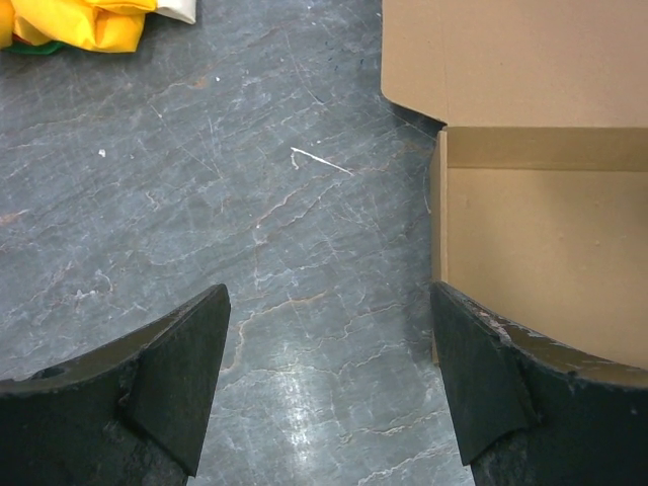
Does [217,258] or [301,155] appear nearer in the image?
[217,258]

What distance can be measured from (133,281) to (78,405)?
0.34 metres

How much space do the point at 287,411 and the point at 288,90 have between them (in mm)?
311

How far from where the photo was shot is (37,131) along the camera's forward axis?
16.75 inches

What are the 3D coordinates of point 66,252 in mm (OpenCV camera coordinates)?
(-256, 10, 380)

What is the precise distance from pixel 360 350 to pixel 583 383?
280 mm

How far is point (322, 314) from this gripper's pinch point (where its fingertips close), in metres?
0.20

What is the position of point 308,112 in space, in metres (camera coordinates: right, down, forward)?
(-0.022, -0.132, 0.402)

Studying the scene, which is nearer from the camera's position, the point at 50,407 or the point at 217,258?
the point at 50,407

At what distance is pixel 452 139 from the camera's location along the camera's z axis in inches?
12.99

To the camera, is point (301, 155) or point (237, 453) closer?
point (237, 453)

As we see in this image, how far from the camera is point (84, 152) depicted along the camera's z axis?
1.352 ft

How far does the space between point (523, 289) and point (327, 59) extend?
0.988ft

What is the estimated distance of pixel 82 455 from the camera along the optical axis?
64 mm

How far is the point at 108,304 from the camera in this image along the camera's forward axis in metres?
0.36

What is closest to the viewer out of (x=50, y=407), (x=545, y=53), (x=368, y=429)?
(x=50, y=407)

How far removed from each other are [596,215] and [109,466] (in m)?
0.39

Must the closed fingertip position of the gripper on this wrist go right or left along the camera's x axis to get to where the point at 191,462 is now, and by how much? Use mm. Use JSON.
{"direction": "left", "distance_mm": 36}

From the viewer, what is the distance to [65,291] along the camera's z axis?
368mm

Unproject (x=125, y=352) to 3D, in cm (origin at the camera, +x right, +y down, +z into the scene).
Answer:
(-4.5, 2.4, 8.7)

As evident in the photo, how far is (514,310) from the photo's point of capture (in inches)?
12.86

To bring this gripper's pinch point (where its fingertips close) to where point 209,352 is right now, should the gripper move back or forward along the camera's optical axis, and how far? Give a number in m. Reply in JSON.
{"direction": "back", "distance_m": 0.024}

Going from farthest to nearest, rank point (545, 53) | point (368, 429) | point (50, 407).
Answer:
point (545, 53) > point (368, 429) > point (50, 407)

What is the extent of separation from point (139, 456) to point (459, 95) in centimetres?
33.0

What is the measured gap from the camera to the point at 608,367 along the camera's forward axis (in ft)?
0.24

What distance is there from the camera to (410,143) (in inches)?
15.07

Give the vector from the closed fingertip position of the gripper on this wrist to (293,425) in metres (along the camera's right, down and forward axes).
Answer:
(-0.027, 0.128, 0.168)
